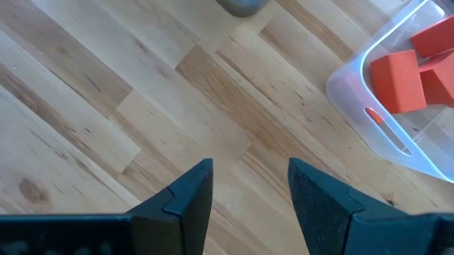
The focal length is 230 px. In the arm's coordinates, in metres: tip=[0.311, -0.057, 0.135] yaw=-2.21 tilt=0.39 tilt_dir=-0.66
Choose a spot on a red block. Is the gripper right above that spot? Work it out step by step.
Red block: pixel (437, 69)
Going straight down, the gripper lands at: (239, 148)
Error right in the image ≈ 0.201 m
Error up in the image ≈ 0.082 m
Image right, in the arm's axes = (cos(yaw), sin(yaw)) = (cos(-2.21), sin(-2.21)) = (-0.597, -0.803)
Image up, in the arm's axes = (-sin(yaw), cos(yaw)) = (0.803, -0.597)
Move = error right * image right + error up * image up = 0.201 * (-0.597, -0.803) + 0.082 * (0.803, -0.597) = (-0.054, -0.210) m
New position = tip + move = (0.311, -0.057) + (-0.054, -0.210) = (0.257, -0.267) m
Distance to move = sqrt((-0.054)^2 + (-0.210)^2) = 0.217 m
Lined up (within 0.02 m)? 0.217 >= 0.02, so no
